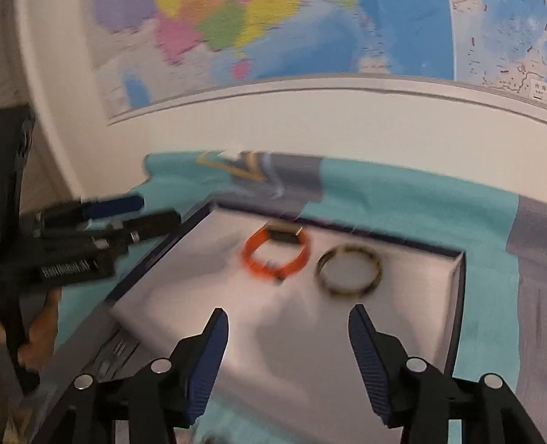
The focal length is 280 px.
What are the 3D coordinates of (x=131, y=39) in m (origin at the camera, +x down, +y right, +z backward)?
(-0.381, -0.292, -0.416)

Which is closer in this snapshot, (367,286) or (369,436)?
(369,436)

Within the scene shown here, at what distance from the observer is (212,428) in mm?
153

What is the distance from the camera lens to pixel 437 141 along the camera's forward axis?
0.863 ft

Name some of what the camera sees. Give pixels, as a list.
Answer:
- bangle [349,272]

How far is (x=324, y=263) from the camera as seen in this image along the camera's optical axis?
0.259 m

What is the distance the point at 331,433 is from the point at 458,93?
1.073 feet

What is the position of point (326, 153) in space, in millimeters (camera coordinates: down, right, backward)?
(-93, 71, -359)

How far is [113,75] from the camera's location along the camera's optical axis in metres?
0.514

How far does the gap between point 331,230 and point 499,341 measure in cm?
19.2

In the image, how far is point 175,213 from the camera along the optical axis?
181mm

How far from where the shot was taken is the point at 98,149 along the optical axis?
0.782 meters

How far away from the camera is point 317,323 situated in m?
0.210

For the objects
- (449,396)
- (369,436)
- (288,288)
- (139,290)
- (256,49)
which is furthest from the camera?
(256,49)

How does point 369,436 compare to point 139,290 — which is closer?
point 369,436

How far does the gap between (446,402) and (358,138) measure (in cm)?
31.8

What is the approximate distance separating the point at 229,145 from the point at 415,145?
294mm

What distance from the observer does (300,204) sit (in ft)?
1.229
